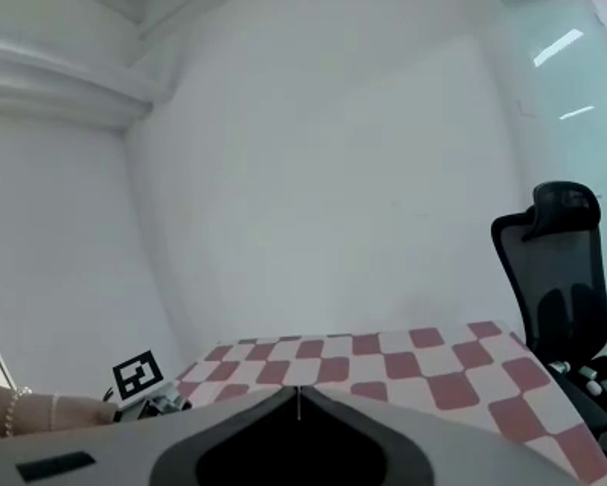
1. quick check: the spot at pixel (464, 288) or the spot at pixel (186, 284) closer to cam?
the spot at pixel (464, 288)
2. How far into the scene is the spot at pixel (157, 264), counting from the camera?
1.45 meters
3. Has the spot at pixel (375, 300) got more than 0.7 meters of space between it and the camera?
yes
4. From this vantage point, how far off is the spot at pixel (214, 79)?
1.14 meters
5. the depth at the spot at pixel (226, 290)?
1.31 meters
6. How far off is the spot at pixel (240, 296) from whoever took this picture?
1.29 meters
7. distance the spot at pixel (157, 264) and the spot at pixel (375, 300)
1.43 meters
